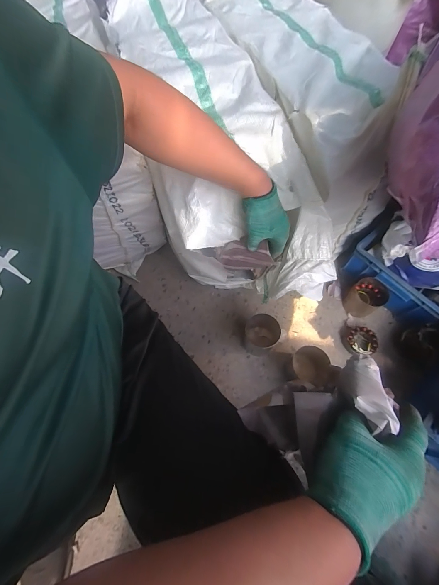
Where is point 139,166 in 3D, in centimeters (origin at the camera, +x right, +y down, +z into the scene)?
(-18.2, -28.5, 58.1)

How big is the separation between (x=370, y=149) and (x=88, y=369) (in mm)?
582

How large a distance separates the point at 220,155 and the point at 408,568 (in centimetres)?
96.4

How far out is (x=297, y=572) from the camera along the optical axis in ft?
0.582

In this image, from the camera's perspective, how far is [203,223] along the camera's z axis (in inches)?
19.87

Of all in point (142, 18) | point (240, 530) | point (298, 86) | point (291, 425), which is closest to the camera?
point (240, 530)

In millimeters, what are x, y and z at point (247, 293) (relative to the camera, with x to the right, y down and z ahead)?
(93, 5, 842)

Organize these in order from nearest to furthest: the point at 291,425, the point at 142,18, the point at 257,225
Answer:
the point at 291,425 < the point at 257,225 < the point at 142,18

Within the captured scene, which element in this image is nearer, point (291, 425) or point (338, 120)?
point (291, 425)

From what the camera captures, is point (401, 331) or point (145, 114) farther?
point (401, 331)

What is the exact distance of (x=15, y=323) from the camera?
0.593 ft

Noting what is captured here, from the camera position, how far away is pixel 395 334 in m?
0.760

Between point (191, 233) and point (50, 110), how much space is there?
31.6 centimetres

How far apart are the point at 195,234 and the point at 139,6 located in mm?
660

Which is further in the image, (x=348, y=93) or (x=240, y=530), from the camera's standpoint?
(x=348, y=93)

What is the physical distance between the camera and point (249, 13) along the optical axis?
63.9 centimetres

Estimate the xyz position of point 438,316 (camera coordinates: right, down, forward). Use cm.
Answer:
(56.6, 6.2, 66.4)

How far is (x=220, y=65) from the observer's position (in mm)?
574

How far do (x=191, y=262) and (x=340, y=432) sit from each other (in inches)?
19.25

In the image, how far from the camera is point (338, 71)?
1.790 feet

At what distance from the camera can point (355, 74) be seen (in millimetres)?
536

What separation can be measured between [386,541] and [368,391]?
0.610 m

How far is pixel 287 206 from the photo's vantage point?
1.823 ft
